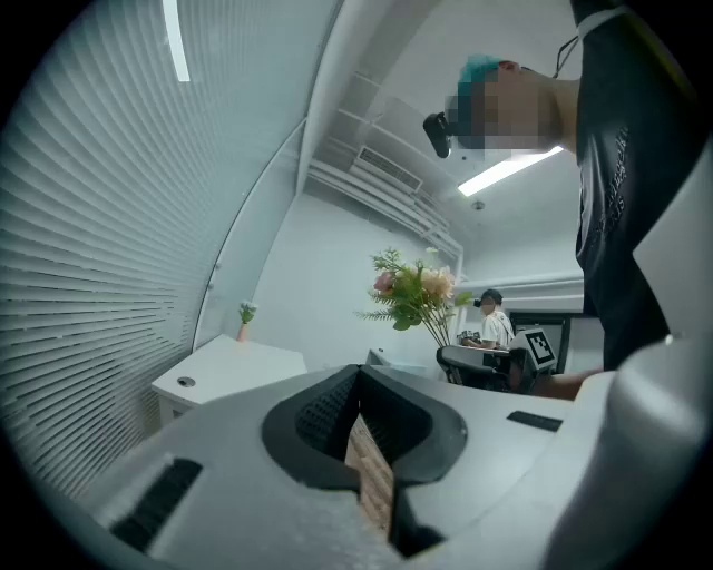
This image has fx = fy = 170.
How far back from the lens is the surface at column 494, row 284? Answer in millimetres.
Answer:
1810
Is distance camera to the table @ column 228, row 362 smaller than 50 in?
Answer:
Yes.
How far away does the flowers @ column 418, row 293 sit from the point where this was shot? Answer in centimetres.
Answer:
26.6
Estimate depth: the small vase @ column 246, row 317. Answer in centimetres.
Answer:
102.6
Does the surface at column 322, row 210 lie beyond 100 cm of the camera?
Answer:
Yes.
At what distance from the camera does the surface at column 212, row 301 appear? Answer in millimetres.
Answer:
792
